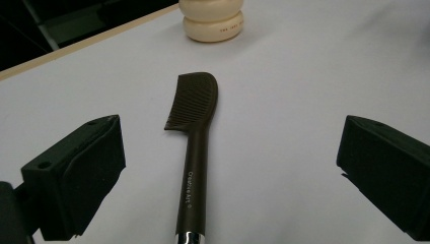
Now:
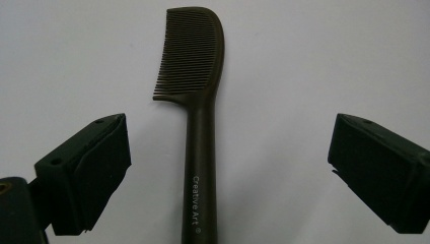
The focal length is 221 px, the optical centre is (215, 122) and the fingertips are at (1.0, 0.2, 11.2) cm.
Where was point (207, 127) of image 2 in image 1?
[201, 142]
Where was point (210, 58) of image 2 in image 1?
[206, 101]
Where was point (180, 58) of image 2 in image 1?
[184, 102]
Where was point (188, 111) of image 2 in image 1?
[188, 135]
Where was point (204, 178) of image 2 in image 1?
[197, 173]
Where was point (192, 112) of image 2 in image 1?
[191, 134]
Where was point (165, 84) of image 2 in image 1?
[172, 120]
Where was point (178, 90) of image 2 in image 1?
[182, 123]
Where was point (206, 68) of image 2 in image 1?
[203, 107]
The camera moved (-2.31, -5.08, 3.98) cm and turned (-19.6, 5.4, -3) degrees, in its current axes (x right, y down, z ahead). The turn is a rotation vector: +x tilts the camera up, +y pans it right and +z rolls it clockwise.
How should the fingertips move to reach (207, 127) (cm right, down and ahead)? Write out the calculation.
In image 1: (201, 142)
Lens distortion: small
Corrected for the turn = (201, 142) rotated by (19.6, -5.4, 3) degrees = (180, 64)
Parallax in y = 64 − 127 = -63 px
Pixels from centre = 64 − 122 = -58 px
Depth = (focal length × move down − pixels from centre × move ahead) / parallax = (221 × (-5.08) − (-58) × 3.98) / (-63) = (-1122.68 − (-230.84)) / (-63) = -891.84 / (-63) = 14.2 cm
Right of the camera = (x − centre x) × depth / focal length = (207 − 215) × 14.2 / 221 = -0.5 cm
Down from the camera = (y − centre y) × depth / focal length = (127 − 122) × 14.2 / 221 = 0.3 cm
Offset = (right, down, depth) − fingertips = (-0.5, 0.3, 14.2) − (1.0, 0.2, 11.2) = (-1.5, 0.1, 3.0) cm
Between the fingers? no
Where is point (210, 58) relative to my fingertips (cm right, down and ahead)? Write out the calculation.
In image 1: (206, 101)
Lens distortion: small
Corrected for the turn = (206, 101) rotated by (19.6, -5.4, 3) degrees = (186, 17)
Parallax in y = 17 − 58 = -41 px
Pixels from centre = 17 − 122 = -105 px
Depth = (focal length × move down − pixels from centre × move ahead) / parallax = (221 × (-5.08) − (-105) × 3.98) / (-41) = (-1122.68 − (-417.9)) / (-41) = -704.78 / (-41) = 17.2 cm
Right of the camera = (x − centre x) × depth / focal length = (210 − 215) × 17.2 / 221 = -0.4 cm
Down from the camera = (y − centre y) × depth / focal length = (58 − 122) × 17.2 / 221 = -5.0 cm
Offset = (right, down, depth) − fingertips = (-0.4, -5.0, 17.2) − (1.0, 0.2, 11.2) = (-1.4, -5.2, 6.0) cm
Between the fingers? no
